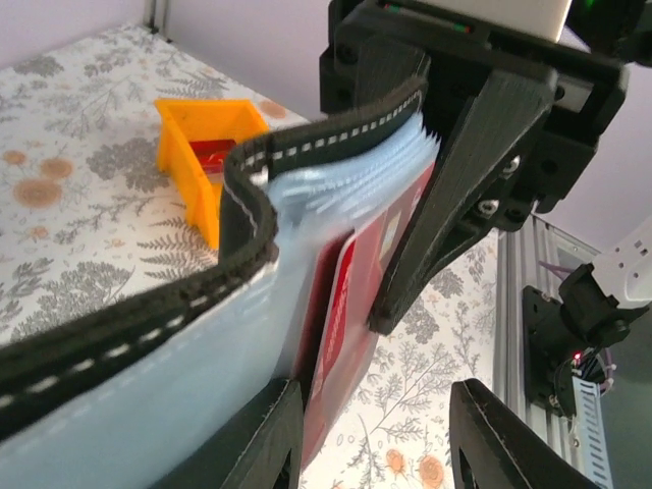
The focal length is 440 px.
> How far back from the lens is the red credit card at pixel (342, 296)?
8.4 cm
> Can you tell how far point (646, 381) is from the camera?
61.6 cm
> Is the separation between point (608, 318) and the camera under 90 cm? Answer yes or no.
yes
> Along the viewing direction, how far away is point (484, 464)?
6.9 cm
> Which one's further back, the bin at pixel (189, 173) or the card holder at pixel (240, 224)?
the bin
> Assess if point (604, 431) is at a larger distance from the camera than point (398, 414). Answer yes or no.
yes
